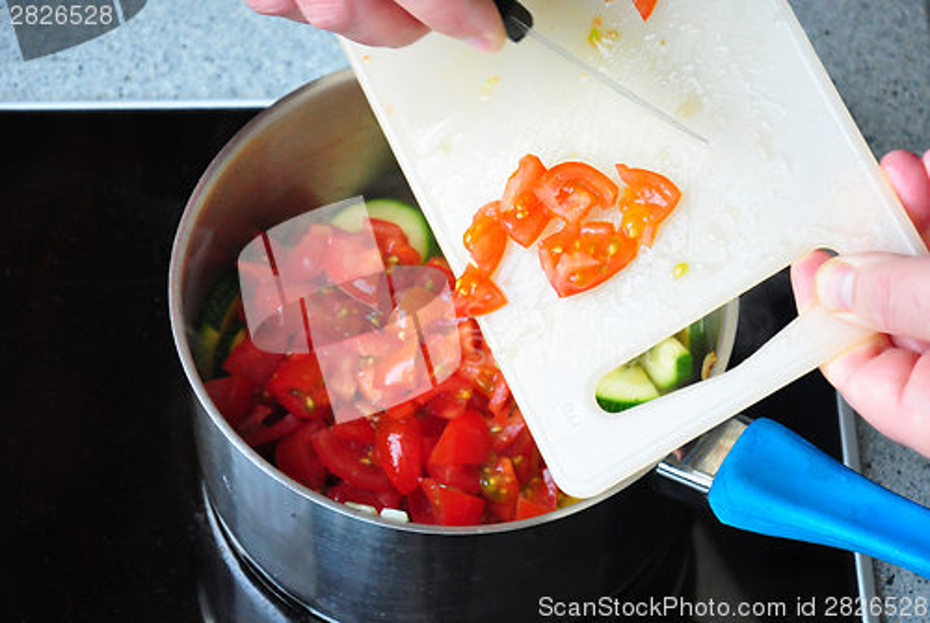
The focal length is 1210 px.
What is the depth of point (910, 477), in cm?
45.7
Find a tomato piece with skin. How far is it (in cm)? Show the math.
Location: (584, 257)
Edge pixels: (544, 270), (635, 242)
Apparent size = √((635 - 544)² + (270 - 242)²) = 95 px
Actual size ≈ 3.1 cm
Depth = focal length × actual size / apparent size = 1210 × 3.1 / 95 = 39.5 cm
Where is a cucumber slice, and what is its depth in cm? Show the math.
Location: (216, 322)
Edge pixels: (203, 380), (231, 274)
Apparent size = √((231 - 203)² + (380 - 274)²) = 110 px
Actual size ≈ 4.0 cm
Depth = focal length × actual size / apparent size = 1210 × 4.0 / 110 = 44.0 cm
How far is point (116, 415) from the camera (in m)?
0.456
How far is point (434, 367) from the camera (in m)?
0.427
